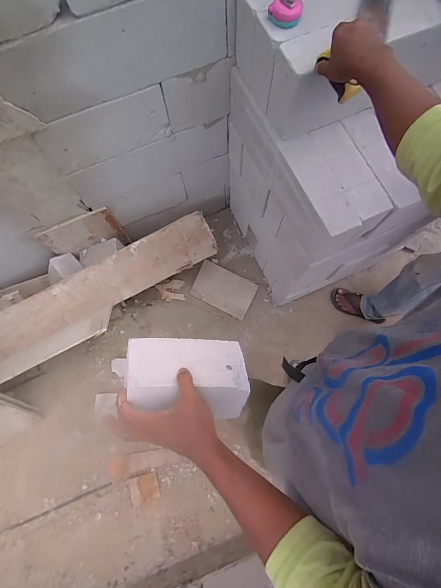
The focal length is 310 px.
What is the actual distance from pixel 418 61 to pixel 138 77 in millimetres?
717

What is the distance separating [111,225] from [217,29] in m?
0.86

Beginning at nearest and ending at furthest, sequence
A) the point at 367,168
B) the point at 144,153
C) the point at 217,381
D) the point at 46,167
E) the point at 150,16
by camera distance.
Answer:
1. the point at 217,381
2. the point at 150,16
3. the point at 367,168
4. the point at 46,167
5. the point at 144,153

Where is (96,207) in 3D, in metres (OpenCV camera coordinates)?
(-0.503, -0.351, 1.266)

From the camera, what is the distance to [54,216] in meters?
1.21

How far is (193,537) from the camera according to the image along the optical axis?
1356 mm

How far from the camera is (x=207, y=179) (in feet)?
4.61

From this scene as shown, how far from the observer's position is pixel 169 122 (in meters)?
1.03

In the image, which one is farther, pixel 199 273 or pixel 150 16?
pixel 199 273

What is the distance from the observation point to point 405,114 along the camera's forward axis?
1.673 feet

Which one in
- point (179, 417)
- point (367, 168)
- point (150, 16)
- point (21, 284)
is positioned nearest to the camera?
point (179, 417)

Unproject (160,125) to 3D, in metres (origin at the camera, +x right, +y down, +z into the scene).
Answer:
(-0.200, -0.560, 1.028)

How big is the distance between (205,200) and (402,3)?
101.5cm

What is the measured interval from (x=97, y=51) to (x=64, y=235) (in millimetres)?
763

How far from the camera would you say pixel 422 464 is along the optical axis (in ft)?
0.66

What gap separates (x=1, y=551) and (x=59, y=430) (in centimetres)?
51.9

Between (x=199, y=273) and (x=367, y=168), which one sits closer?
(x=367, y=168)

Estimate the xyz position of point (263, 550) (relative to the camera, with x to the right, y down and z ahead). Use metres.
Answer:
(0.053, 0.315, 0.387)

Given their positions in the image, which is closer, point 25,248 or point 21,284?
point 25,248

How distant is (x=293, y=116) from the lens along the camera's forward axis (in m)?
0.79

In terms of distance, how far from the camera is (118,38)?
2.402ft

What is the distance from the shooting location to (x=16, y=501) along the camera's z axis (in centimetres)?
142.2

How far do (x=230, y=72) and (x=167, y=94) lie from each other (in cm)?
20.0
